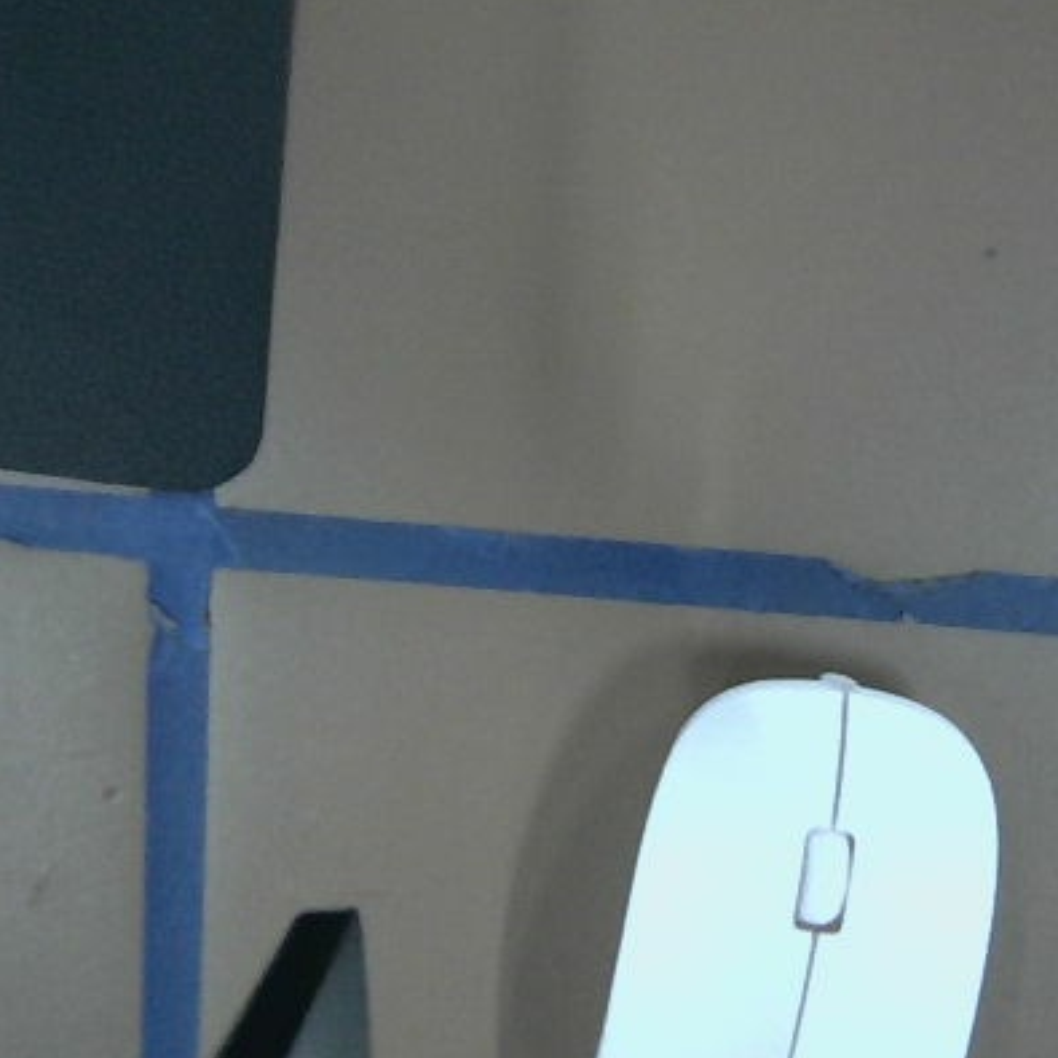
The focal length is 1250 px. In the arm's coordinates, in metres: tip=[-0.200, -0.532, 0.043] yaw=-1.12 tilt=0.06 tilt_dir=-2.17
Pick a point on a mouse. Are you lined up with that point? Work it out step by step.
Mouse: at (807, 930)
Going straight down, the gripper lands at: (713, 824)
Offset right in the image ≈ 0.015 m
Offset up in the image ≈ -0.018 m
Image right, in the arm's axes = (cos(yaw), sin(yaw)) = (cos(-1.12), sin(-1.12)) = (0.436, -0.900)
Image up, in the arm's axes = (-sin(yaw), cos(yaw)) = (0.900, 0.436)
Move = offset right · image right + offset up · image up = 0.015 · (0.436, -0.900) + (-0.018) · (0.900, 0.436) = (-0.010, -0.021) m
Target = tip + move = (-0.200, -0.532) + (-0.010, -0.021) = (-0.210, -0.553) m
Distance to move = √((-0.010)² + (-0.021)²) = 0.023 m
Lined up (within 0.02 m)? 0.023 ≥ 0.02, so no
